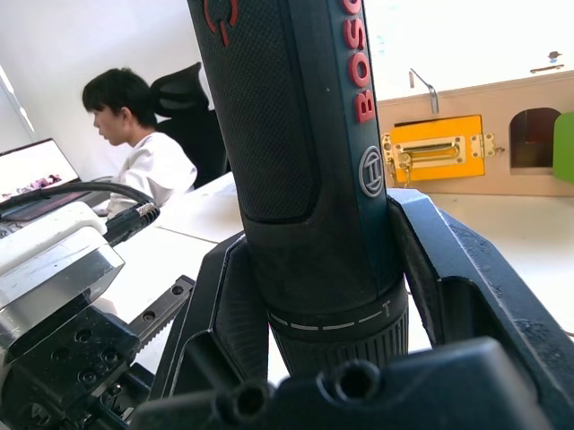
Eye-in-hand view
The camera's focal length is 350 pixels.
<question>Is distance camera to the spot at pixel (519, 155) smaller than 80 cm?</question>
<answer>Yes</answer>
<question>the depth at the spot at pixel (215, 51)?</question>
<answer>Around 6.6 cm</answer>
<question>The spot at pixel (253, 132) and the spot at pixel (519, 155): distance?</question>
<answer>Around 39.6 cm</answer>
